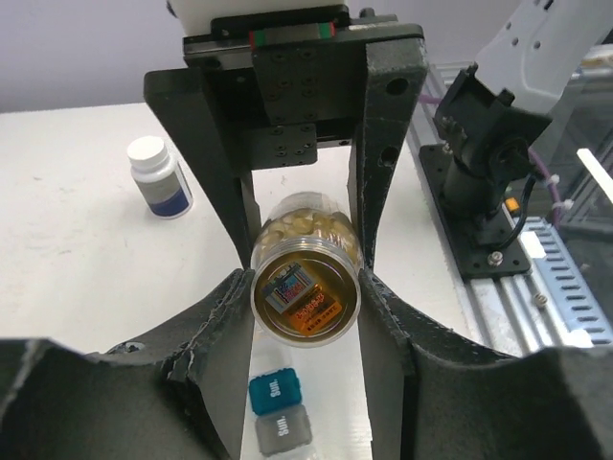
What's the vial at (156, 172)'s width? Around 1.9 inches
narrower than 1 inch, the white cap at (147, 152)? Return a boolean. False
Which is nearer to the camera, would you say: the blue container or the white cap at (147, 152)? The blue container
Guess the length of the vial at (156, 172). Around 3.7 inches
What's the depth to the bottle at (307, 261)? Around 5.2 inches
